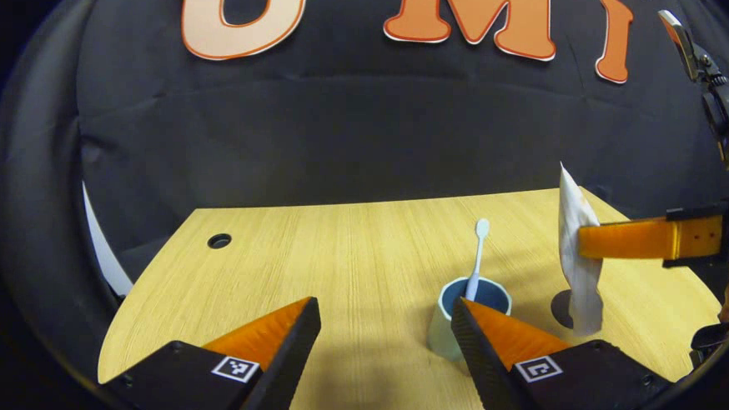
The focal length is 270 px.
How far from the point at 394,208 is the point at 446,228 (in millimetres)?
128

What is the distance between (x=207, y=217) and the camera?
1.812 feet

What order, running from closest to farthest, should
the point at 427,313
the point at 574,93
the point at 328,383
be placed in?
the point at 328,383, the point at 427,313, the point at 574,93

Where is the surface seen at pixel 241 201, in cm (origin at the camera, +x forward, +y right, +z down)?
(57.9, -28.9, -0.6)

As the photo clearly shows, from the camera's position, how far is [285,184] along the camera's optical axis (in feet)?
1.84

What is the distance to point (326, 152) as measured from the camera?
522 millimetres

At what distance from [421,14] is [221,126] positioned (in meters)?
0.46

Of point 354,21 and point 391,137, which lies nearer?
point 354,21

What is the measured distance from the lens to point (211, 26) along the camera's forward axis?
336mm

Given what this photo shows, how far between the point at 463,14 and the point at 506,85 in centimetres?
19.3

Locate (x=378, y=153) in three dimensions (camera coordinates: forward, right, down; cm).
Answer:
(53.1, 2.7, -11.8)

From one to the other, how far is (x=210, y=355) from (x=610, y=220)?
2.603 feet

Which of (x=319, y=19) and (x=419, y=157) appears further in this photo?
(x=419, y=157)

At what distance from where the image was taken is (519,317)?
0.31 metres

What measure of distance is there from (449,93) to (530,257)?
390mm

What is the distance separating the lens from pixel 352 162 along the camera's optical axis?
539 mm

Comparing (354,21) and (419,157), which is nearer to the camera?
(354,21)

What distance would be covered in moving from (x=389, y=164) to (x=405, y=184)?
0.07 metres

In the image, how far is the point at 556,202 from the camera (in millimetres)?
568

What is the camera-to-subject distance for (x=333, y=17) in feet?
1.18

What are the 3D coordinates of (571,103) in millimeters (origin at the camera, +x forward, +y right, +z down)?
(464, 508, -276)

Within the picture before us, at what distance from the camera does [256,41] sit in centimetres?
37.4

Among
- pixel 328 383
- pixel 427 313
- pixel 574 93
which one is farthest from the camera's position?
pixel 574 93
